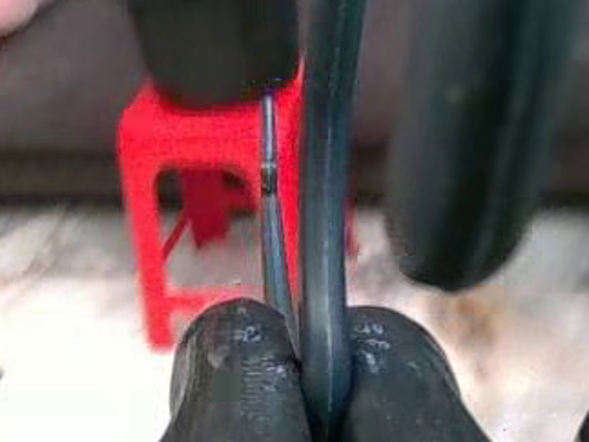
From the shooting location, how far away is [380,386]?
0.074m

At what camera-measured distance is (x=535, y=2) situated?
0.254 ft

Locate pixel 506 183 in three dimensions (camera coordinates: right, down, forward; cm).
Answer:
(2.4, -0.4, 8.6)

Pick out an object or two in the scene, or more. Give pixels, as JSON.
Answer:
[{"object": "wire", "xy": [318, 176]}]

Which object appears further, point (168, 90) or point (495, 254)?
point (168, 90)

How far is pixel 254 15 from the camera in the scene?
101.9cm

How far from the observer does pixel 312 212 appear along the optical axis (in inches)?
3.41

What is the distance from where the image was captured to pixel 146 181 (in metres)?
1.124

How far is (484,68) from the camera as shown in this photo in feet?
0.268

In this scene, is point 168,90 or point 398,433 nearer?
point 398,433

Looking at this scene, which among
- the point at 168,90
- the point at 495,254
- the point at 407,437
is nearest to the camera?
the point at 407,437

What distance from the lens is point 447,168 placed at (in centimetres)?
8.6

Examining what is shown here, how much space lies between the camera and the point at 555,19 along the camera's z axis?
0.256 ft

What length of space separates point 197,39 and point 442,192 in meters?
0.971

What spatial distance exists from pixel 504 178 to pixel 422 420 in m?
0.031

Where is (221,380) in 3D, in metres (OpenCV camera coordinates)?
(-0.007, 0.016, 0.072)
